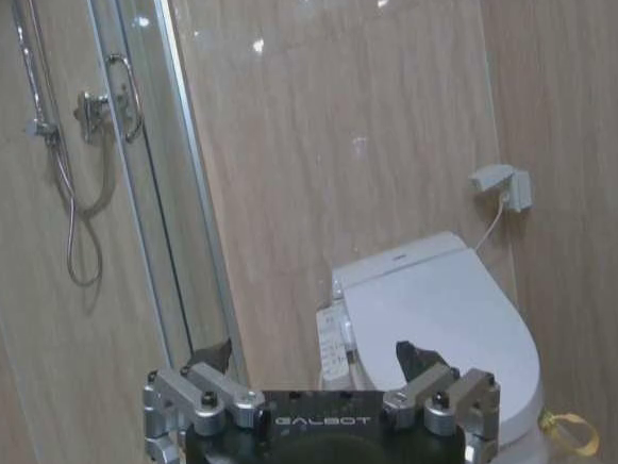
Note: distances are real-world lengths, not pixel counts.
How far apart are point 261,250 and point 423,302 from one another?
61.9 centimetres

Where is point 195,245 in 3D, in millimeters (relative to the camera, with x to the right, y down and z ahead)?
(-385, 33, 1150)

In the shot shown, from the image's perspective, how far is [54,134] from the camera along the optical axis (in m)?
1.231

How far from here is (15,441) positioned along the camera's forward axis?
127.4 cm

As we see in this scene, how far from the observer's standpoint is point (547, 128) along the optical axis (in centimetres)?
105.9

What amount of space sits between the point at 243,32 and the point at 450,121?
0.787 metres

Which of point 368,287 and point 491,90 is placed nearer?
point 368,287

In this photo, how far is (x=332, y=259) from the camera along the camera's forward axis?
127.1 centimetres

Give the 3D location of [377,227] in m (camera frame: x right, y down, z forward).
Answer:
(0.245, -0.014, 1.269)

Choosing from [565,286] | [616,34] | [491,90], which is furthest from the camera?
[491,90]

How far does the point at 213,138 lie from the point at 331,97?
17.61 inches

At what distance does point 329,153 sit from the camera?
49.96 inches

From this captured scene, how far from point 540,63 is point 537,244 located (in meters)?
0.438

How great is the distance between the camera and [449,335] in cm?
76.8

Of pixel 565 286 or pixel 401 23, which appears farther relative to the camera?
pixel 401 23

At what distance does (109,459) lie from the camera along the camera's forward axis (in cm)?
127.9

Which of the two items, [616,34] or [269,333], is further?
[269,333]

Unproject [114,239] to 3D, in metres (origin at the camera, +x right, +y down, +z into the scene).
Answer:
(-0.740, 0.022, 1.286)

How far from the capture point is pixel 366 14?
1.253 m

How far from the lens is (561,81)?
38.43 inches

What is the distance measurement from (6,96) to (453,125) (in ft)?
5.434

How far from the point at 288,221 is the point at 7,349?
114.2 cm

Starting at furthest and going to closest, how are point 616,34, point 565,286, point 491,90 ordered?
1. point 491,90
2. point 565,286
3. point 616,34
